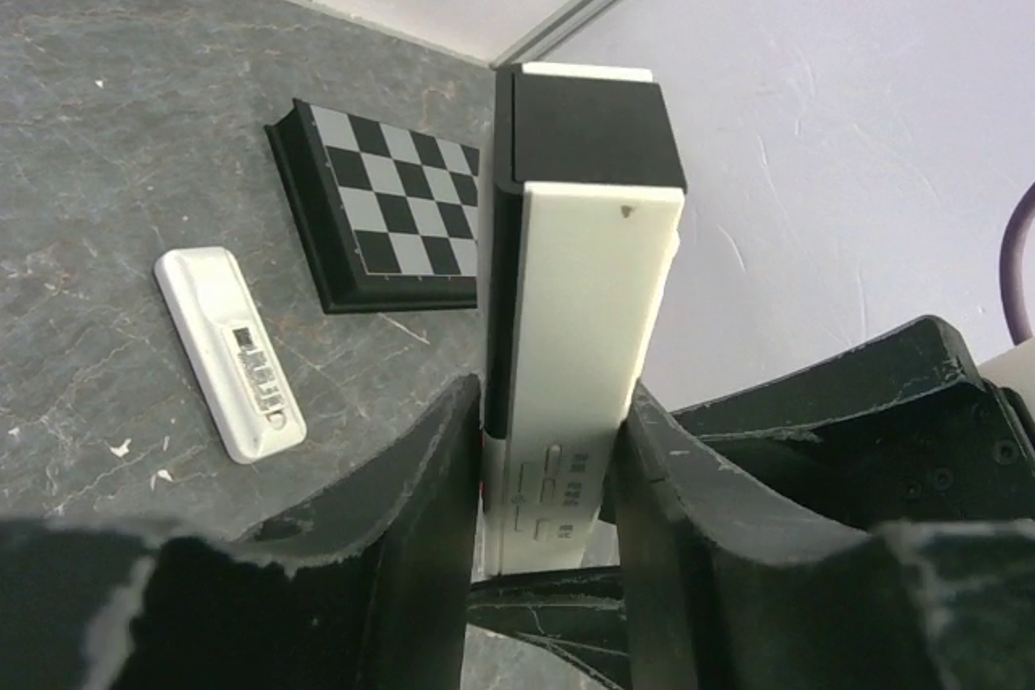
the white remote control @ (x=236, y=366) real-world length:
130mm
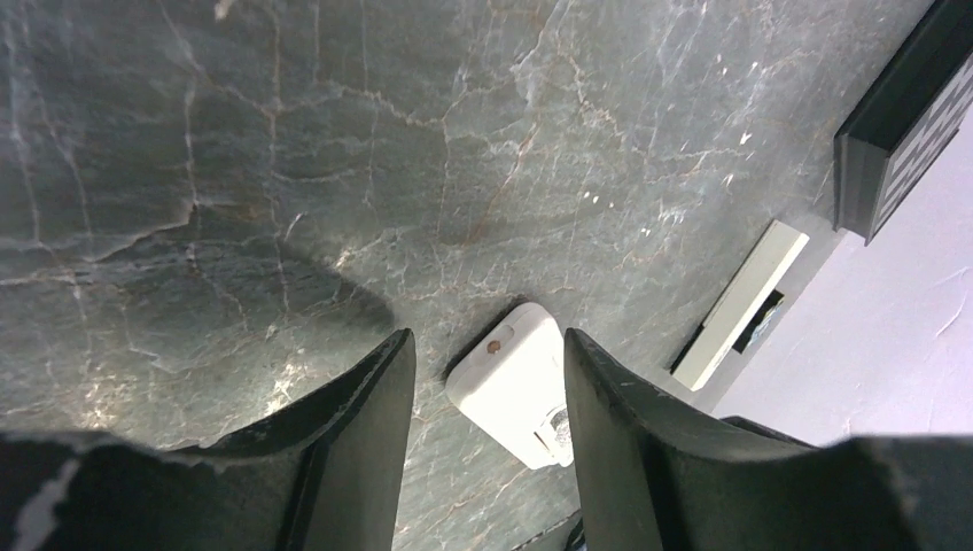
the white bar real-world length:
148mm
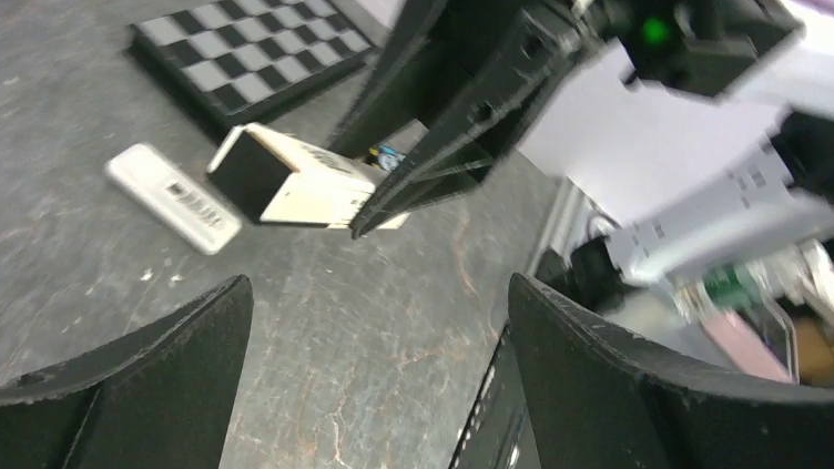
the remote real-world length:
132mm
